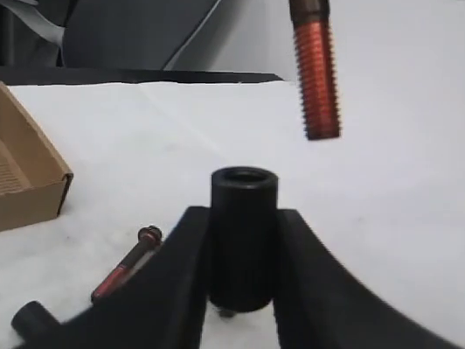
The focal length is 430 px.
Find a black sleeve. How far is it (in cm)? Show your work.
Location: (244, 196)
Opposite edges: (241, 166), (241, 312)
Span in pixels = 312 - 166 = 146 px
Actual span ≈ 3.6 cm
Depth = focal length × actual span / span in pixels = 430 × 3.6 / 146 = 10.6 cm
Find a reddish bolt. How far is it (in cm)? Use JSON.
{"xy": [314, 65], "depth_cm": 10.5}
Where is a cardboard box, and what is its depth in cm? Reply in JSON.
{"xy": [19, 199], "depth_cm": 29.6}
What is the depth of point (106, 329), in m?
0.064
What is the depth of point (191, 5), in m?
0.892
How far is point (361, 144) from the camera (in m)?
0.690
